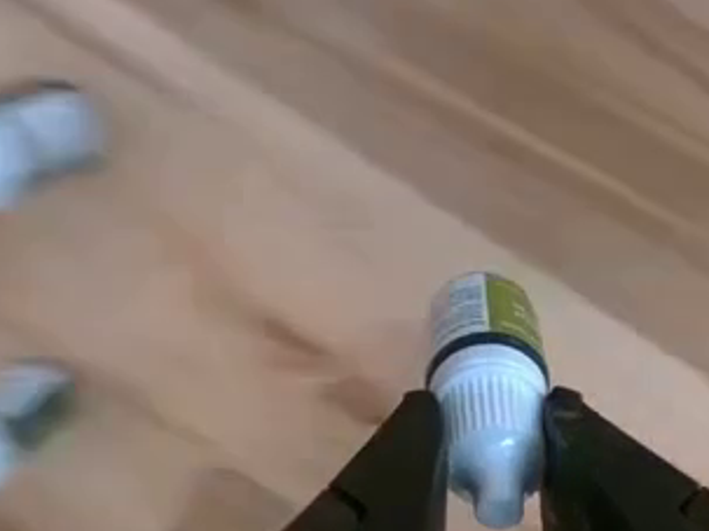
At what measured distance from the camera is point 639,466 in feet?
0.253

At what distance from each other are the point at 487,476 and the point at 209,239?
93 millimetres

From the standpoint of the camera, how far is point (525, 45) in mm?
129

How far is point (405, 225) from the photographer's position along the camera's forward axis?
0.150 metres

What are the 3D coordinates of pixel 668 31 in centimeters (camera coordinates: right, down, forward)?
(5.1, -3.8, 12.0)

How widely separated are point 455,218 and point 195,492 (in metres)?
0.106

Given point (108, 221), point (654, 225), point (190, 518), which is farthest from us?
point (190, 518)

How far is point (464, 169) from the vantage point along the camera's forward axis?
0.465ft

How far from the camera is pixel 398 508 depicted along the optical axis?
0.070 metres

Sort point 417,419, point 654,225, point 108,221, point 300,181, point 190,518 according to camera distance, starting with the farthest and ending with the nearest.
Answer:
point 190,518 → point 108,221 → point 300,181 → point 654,225 → point 417,419

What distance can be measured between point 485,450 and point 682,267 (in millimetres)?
63

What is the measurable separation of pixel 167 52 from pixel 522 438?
103 mm

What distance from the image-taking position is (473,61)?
0.438 feet

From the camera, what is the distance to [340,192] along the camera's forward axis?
0.499 ft

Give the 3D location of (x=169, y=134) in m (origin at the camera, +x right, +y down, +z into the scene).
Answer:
(-0.037, -0.027, 0.160)

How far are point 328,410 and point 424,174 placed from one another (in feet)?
0.203

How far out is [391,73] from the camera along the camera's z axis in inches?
5.49

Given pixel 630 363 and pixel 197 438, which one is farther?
pixel 197 438

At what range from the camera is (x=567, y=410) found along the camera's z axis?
94mm

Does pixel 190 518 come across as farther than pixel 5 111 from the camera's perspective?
Yes

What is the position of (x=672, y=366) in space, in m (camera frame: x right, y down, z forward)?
(0.062, 0.019, 0.142)

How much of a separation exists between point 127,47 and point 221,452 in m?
0.097

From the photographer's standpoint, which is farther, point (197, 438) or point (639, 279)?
point (197, 438)
